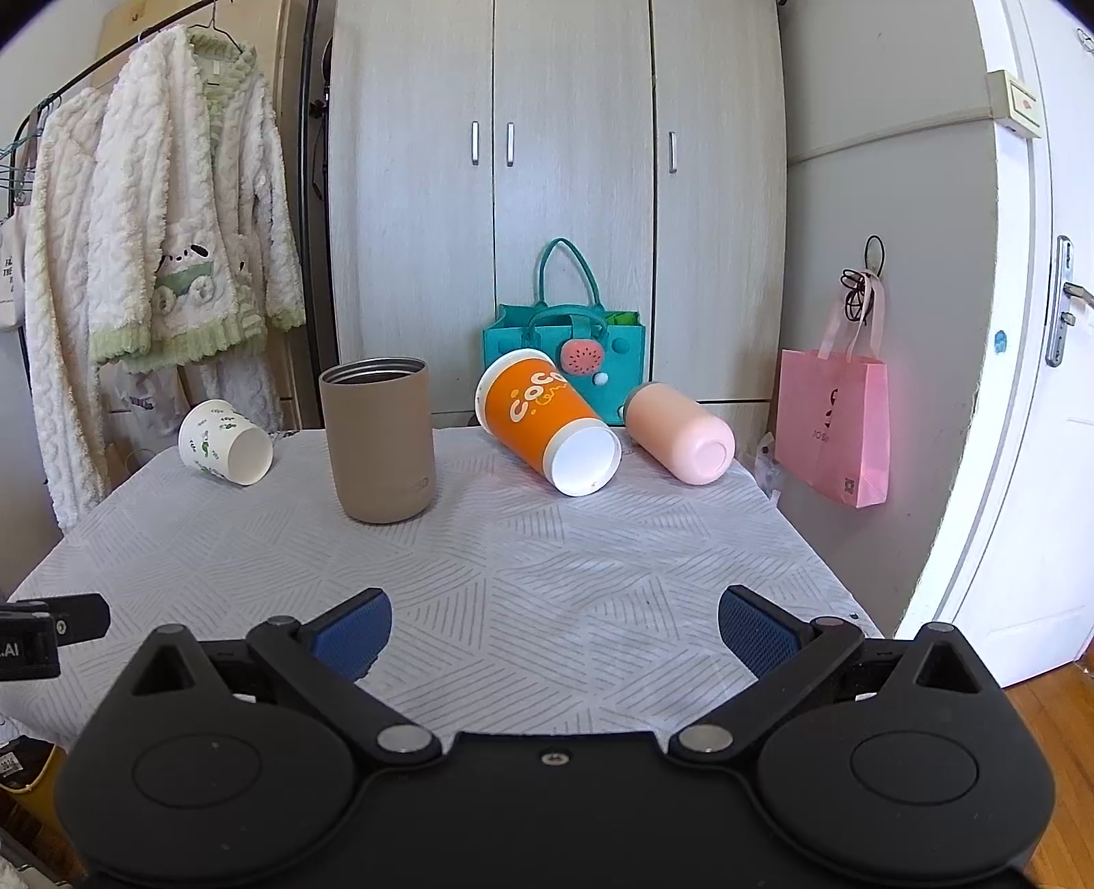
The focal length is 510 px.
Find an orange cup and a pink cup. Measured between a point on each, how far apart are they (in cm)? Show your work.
Orange cup: at (526, 403), depth ≈ 39.8 cm
Pink cup: at (685, 436), depth ≈ 38.2 cm
Difference across the image ≈ 12.6 cm
Depth difference = 39.8 - 38.2 = 1.6 cm
Straight-line distance = √(difference across the image² + depth difference²) = √(12.6² + 1.6²) = 12.7 cm
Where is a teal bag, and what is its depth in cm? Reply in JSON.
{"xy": [598, 347], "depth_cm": 87.9}
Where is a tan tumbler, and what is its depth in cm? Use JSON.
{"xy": [374, 399], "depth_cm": 29.7}
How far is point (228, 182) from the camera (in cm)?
66.6
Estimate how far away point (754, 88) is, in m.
0.871
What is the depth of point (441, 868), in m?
0.037
